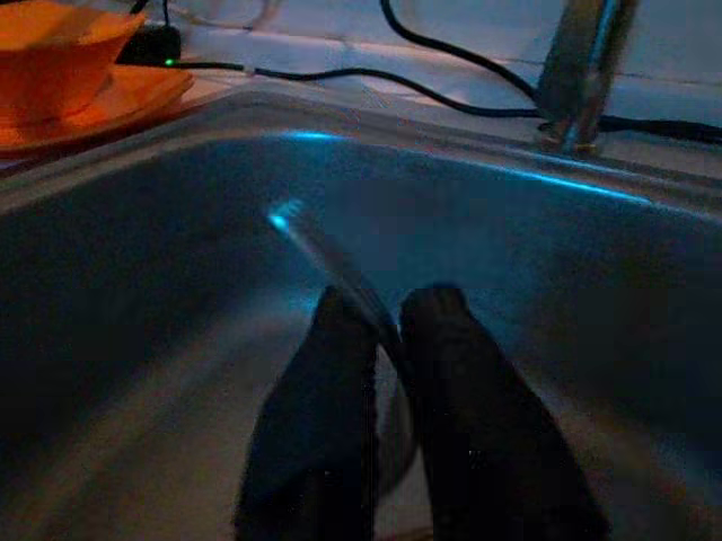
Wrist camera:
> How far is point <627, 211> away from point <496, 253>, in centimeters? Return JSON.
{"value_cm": 8.4}
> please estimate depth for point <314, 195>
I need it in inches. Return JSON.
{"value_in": 14.1}
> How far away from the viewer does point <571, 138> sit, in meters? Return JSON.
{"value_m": 0.303}
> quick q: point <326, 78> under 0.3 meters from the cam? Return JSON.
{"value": false}
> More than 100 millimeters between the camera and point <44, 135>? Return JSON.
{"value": true}
